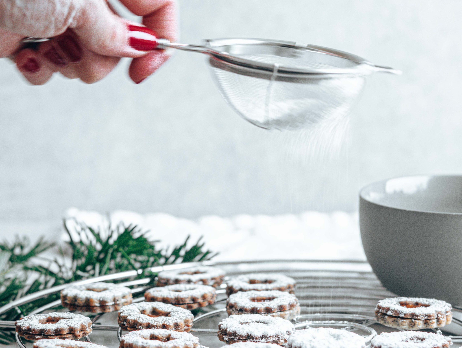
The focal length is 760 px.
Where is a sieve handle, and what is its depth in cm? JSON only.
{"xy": [157, 46], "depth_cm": 42.5}
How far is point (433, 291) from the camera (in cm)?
40.6
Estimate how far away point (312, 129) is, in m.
0.44
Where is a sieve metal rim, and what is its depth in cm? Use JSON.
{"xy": [282, 70], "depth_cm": 39.1}
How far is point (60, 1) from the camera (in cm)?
37.8
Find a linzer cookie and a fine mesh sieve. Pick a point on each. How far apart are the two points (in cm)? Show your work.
Linzer cookie: pixel (53, 326), depth: about 36.0 cm
Fine mesh sieve: pixel (281, 78), depth: about 40.0 cm
Offset across the image: about 16.5 cm
Depth offset = 40.0 - 36.0 = 4.0 cm
Distance = sqrt(offset across the image^2 + depth offset^2) = sqrt(16.5^2 + 4.0^2) = 17.0 cm
